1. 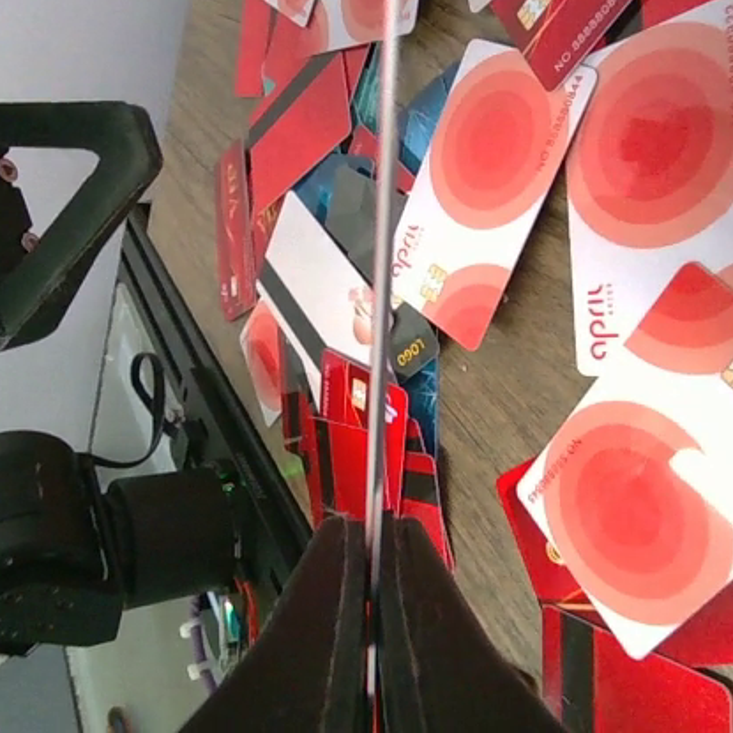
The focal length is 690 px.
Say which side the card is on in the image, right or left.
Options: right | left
right

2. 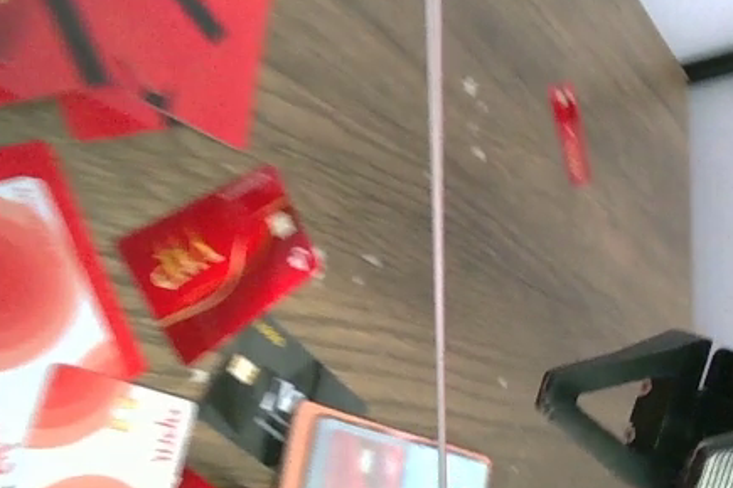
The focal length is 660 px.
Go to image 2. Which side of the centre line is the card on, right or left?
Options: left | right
left

